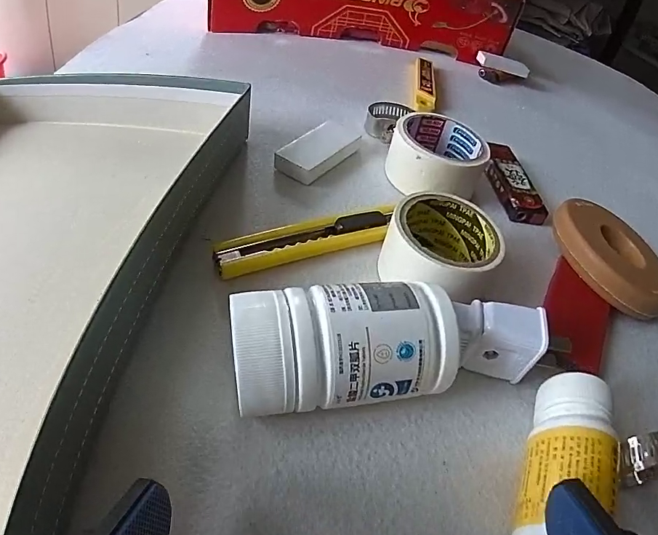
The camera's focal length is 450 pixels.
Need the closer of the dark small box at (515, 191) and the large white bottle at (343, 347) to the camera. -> The large white bottle, it seems.
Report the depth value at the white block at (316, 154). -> The depth is 230 mm.
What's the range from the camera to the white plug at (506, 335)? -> 149 mm.
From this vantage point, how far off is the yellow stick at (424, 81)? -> It's about 330 mm away.
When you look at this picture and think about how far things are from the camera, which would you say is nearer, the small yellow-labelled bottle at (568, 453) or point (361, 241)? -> Pretty sure it's the small yellow-labelled bottle at (568, 453).
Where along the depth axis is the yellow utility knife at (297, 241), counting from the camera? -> Roughly 191 mm.
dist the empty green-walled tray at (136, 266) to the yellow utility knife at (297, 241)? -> 71 mm
